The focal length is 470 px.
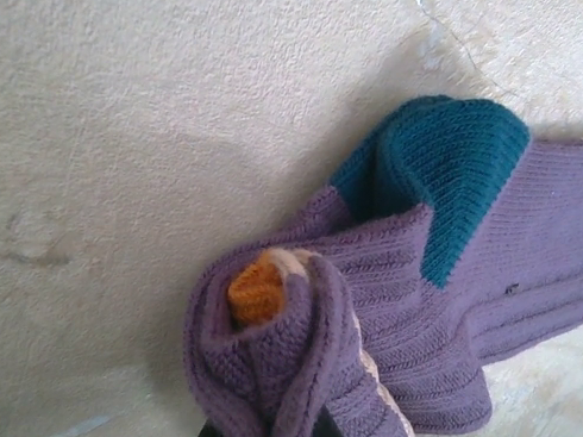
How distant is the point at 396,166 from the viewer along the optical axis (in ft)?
0.341

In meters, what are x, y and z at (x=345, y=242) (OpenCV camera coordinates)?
(0.011, 0.005, 0.100)

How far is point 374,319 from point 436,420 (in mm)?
46

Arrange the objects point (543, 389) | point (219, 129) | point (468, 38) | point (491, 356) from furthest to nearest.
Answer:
point (543, 389) > point (491, 356) > point (468, 38) > point (219, 129)

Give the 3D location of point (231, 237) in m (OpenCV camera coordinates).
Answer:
(-0.013, 0.004, 0.101)

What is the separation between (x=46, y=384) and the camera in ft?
0.288

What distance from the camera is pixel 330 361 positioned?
77 mm

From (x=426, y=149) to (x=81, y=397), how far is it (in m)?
0.092

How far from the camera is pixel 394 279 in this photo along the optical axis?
106mm

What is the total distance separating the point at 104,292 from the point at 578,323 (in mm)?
185

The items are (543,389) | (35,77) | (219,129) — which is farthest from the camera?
(543,389)

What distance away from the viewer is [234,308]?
3.43 inches

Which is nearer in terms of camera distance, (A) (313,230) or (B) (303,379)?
(B) (303,379)

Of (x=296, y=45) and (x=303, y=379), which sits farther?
(x=296, y=45)

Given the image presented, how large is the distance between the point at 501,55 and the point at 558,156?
0.038 metres

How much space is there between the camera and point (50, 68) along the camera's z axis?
0.072m

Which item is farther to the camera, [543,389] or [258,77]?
[543,389]

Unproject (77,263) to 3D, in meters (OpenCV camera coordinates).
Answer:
(-0.040, 0.008, 0.084)

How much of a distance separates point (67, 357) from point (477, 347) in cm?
12.9

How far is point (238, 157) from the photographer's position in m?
0.096

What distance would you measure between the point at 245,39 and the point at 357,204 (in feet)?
0.142

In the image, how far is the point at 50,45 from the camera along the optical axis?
2.79 inches

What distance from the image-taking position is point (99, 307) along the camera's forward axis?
8.9cm
